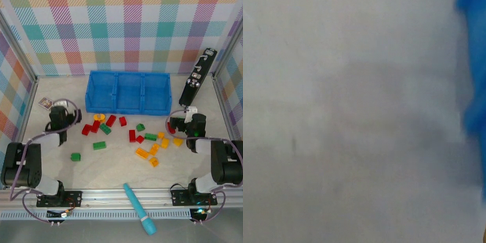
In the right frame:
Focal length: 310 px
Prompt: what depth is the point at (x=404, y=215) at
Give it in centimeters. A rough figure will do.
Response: ~19 cm

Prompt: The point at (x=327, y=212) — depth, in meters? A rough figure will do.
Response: ~0.19 m

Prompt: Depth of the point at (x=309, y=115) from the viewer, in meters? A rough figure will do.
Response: ~0.22 m

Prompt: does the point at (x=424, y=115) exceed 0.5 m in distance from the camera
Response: no

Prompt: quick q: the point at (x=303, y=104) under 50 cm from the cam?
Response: yes

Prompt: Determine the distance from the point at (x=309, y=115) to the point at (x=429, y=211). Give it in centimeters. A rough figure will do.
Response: ~10 cm

